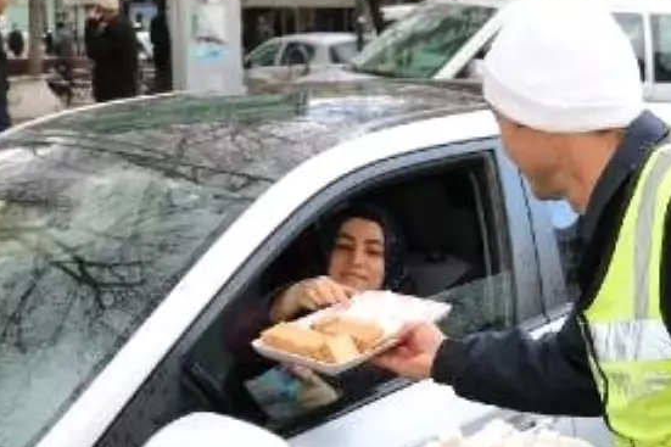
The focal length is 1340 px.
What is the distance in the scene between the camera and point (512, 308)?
10.5 ft

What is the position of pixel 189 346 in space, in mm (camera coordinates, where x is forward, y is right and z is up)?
(2437, -264, -223)

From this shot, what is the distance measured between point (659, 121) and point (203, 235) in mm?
1049

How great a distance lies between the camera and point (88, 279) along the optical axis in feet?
8.68

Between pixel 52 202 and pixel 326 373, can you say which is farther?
pixel 52 202

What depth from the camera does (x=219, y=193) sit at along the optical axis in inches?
110

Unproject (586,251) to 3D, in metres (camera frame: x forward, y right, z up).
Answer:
(1.91, 0.36, -0.04)

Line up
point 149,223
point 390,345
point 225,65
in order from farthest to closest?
1. point 225,65
2. point 149,223
3. point 390,345

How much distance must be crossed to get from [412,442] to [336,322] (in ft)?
1.60

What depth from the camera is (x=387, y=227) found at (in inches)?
126

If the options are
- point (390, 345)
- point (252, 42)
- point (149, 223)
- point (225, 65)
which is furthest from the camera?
point (252, 42)

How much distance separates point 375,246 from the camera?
125 inches

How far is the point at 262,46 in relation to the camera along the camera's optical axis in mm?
21496

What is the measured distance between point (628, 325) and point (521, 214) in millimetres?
1463

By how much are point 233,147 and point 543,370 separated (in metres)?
1.11

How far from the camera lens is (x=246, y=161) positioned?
9.58 feet

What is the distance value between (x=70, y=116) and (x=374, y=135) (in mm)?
897

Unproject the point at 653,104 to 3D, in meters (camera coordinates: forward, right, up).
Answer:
(4.06, 0.96, 0.36)

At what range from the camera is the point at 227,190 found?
279cm

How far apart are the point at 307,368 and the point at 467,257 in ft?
3.38

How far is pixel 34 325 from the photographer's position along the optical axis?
2572mm

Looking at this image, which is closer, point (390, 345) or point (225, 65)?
point (390, 345)

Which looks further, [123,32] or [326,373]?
[123,32]
